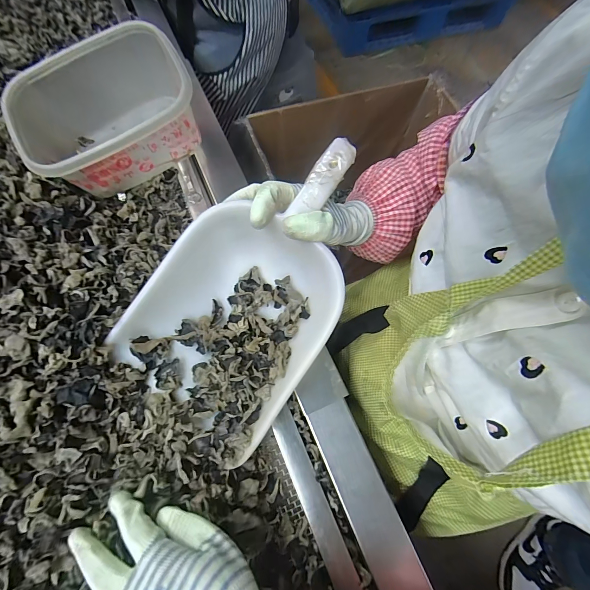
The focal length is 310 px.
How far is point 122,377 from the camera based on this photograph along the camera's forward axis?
315 mm

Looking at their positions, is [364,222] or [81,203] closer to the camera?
[364,222]

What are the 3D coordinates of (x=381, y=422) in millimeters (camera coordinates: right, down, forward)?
(101, 149, 359)

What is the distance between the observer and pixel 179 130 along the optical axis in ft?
1.255

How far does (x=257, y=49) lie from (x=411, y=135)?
45.9 cm

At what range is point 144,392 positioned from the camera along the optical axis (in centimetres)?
31.7

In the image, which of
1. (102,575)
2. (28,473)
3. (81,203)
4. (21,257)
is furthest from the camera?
(81,203)

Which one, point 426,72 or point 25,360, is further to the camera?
point 426,72

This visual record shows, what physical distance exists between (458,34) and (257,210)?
2059 mm

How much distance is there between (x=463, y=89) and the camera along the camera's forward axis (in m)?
1.553

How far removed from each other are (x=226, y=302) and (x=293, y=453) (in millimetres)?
178

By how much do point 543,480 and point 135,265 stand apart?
41.1 centimetres

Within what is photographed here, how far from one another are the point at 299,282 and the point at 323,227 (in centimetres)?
8.1

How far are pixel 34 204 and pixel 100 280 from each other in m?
0.121

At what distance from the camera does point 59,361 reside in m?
0.289

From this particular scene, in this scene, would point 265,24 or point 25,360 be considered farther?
point 265,24

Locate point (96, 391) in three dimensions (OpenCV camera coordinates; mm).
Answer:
(-194, 94, 301)

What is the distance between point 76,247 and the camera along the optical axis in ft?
1.163

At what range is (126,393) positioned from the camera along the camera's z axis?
30.7 centimetres

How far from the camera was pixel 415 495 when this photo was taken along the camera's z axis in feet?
1.229

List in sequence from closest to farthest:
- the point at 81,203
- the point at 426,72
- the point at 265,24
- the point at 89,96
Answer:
the point at 81,203 → the point at 89,96 → the point at 265,24 → the point at 426,72

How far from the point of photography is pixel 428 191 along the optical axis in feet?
1.243

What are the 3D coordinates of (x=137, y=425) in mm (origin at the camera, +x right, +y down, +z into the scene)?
(-153, 127, 298)
